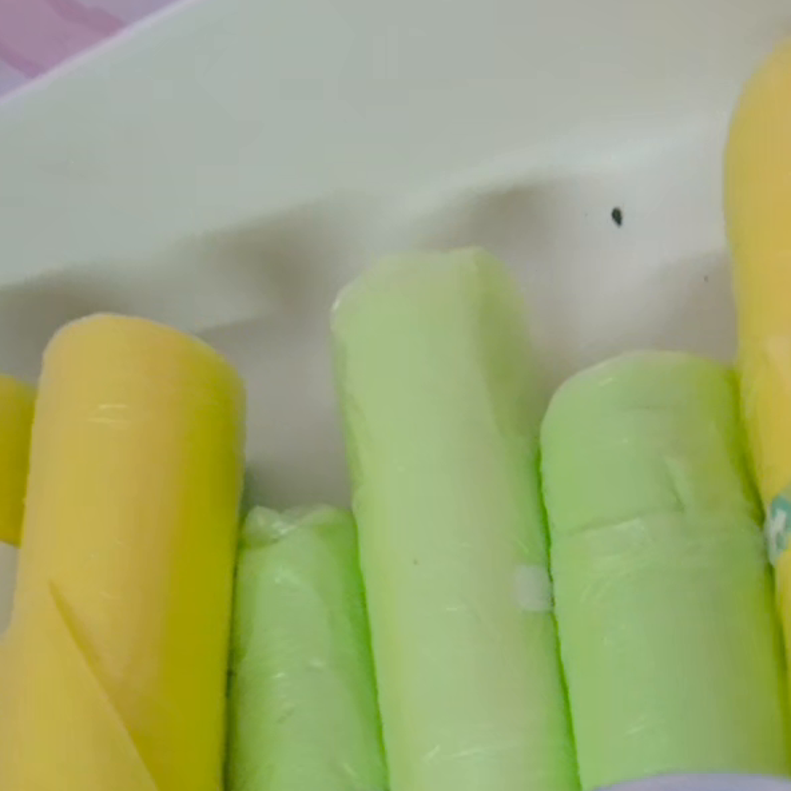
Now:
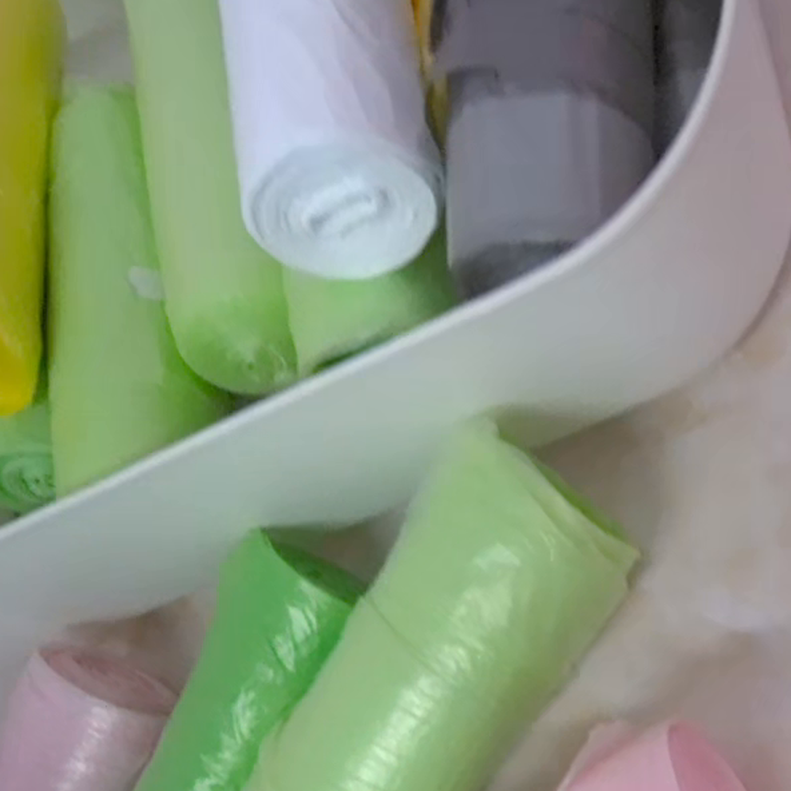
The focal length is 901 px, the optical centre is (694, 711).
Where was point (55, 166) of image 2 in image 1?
[240, 630]
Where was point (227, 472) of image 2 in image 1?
out of view
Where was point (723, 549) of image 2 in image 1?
out of view
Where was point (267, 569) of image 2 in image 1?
out of view
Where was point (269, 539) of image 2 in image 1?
out of view
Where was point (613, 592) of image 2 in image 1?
out of view
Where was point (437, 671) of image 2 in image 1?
out of view
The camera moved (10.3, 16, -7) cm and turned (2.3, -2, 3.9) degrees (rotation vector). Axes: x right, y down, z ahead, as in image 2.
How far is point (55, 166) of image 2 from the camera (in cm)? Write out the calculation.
Match in image 1: (240, 630)
Lens distortion: small, but non-square pixels can throw off triangulation
Depth by eye ≈ 28.6 cm
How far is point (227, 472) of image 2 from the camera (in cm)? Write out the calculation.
Match in image 1: out of view, so can't triangulate
Depth by eye ≈ 22.3 cm
